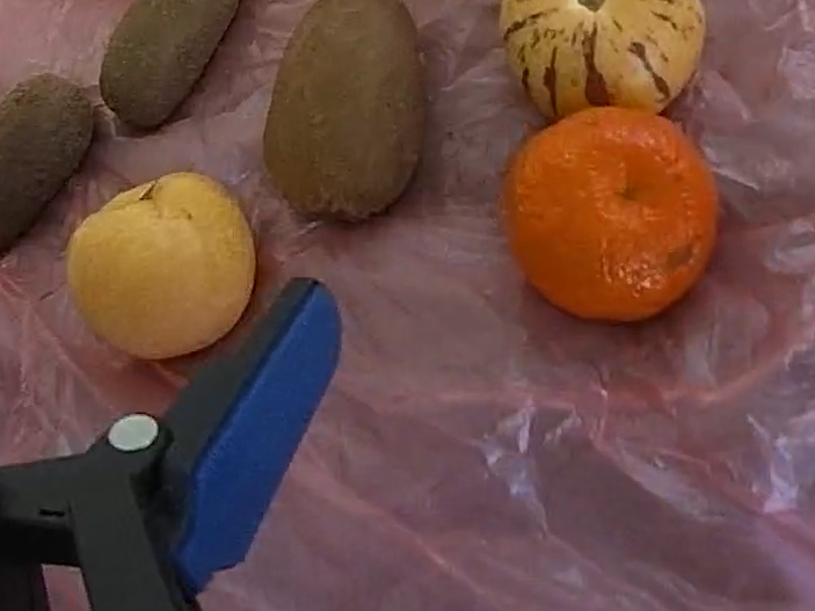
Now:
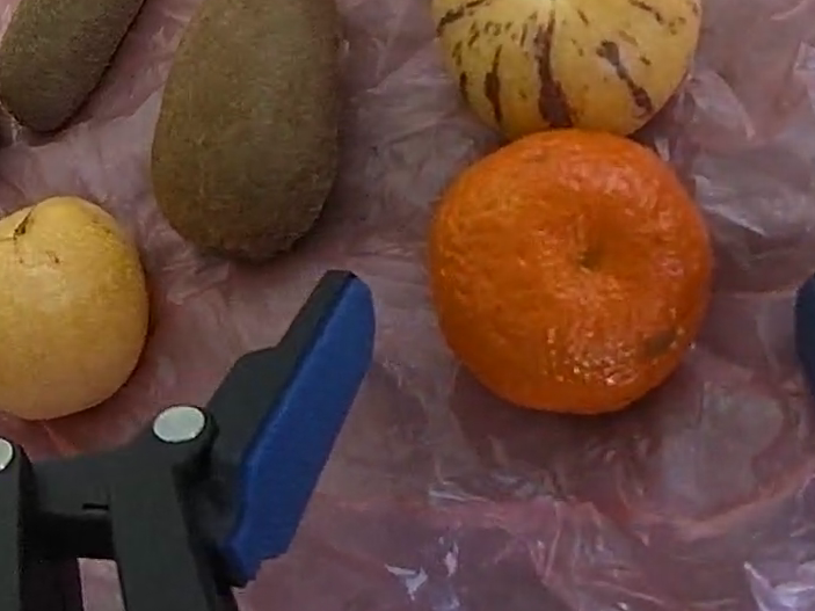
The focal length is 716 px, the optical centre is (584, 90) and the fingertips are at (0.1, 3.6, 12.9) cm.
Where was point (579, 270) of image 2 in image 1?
[622, 200]
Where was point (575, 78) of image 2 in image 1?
[613, 69]
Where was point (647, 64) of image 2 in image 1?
[666, 60]
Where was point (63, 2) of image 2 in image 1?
[168, 16]
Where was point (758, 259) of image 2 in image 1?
[754, 208]
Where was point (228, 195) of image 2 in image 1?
[339, 162]
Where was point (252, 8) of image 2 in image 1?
[353, 20]
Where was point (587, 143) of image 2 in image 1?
[624, 114]
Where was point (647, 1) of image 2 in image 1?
[666, 13]
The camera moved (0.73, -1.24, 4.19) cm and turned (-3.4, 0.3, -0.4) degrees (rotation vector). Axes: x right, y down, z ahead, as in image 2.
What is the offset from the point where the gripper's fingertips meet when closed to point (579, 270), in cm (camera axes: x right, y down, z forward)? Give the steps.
Match in image 1: (622, 200)
Lens distortion: small
Corrected for the turn = (622, 200) rotated by (3.4, -0.3, 0.4) degrees = (617, 157)
Disparity in y = 157 − 270 = -113 px
Pixels from centre = 157 − 90 = 67 px
Depth = (focal length × move down − pixels from centre × move ahead) / disparity = (716 × (-1.24) − 67 × 4.19) / (-113) = (-887.84 − 280.73) / (-113) = -1168.57 / (-113) = 10.3 cm
Right of the camera = (x − centre x) × depth / focal length = (579 − 584) × 10.3 / 716 = -0.1 cm
Down from the camera = (y − centre y) × depth / focal length = (270 − 90) × 10.3 / 716 = 2.6 cm
From the fingertips = (right, down, depth) − fingertips = (-0.1, 2.6, 10.3) − (0.1, 3.6, 12.9) = (-0.2, -1.0, -2.6) cm
Between the fingers? maybe
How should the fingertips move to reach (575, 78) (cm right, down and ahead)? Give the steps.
Match in image 1: (613, 69)
Lens distortion: small
Corrected for the turn = (613, 69) rotated by (3.4, -0.3, 0.4) degrees = (610, 27)
Disparity in y = 27 − 78 = -51 px
Pixels from centre = 27 − 90 = -63 px
Depth = (focal length × move down − pixels from centre × move ahead) / disparity = (716 × (-1.24) − (-63) × 4.19) / (-51) = (-887.84 − (-263.97)) / (-51) = -623.87 / (-51) = 12.2 cm
Right of the camera = (x − centre x) × depth / focal length = (575 − 584) × 12.2 / 716 = -0.2 cm
Down from the camera = (y − centre y) × depth / focal length = (78 − 90) × 12.2 / 716 = -0.2 cm
From the fingertips = (right, down, depth) − fingertips = (-0.2, -0.2, 12.2) − (0.1, 3.6, 12.9) = (-0.3, -3.8, -0.7) cm
Between the fingers? no
